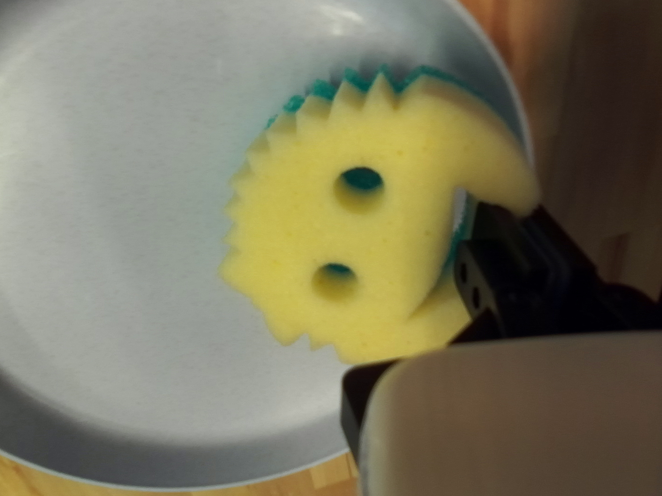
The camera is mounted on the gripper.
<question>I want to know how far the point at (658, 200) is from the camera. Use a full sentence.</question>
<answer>The camera is separated from the point at (658, 200) by 0.257 meters.</answer>
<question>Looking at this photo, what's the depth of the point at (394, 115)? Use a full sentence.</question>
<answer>The distance from the camera to the point at (394, 115) comes out to 0.133 meters.</answer>
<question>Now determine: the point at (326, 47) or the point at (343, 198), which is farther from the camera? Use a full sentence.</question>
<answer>Of the point at (326, 47) and the point at (343, 198), the one sitting further away is the point at (326, 47).</answer>
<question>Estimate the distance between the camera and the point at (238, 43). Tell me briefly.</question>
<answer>The point at (238, 43) sits 0.164 meters from the camera.</answer>
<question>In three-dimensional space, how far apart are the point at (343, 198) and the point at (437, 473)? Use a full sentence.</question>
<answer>As the crow flies, the point at (343, 198) to the point at (437, 473) is 0.096 meters.</answer>
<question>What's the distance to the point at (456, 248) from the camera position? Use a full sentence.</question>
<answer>The point at (456, 248) has a depth from the camera of 0.162 meters.</answer>
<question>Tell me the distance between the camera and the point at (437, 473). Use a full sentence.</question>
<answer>The camera sees the point at (437, 473) at a depth of 0.063 meters.</answer>
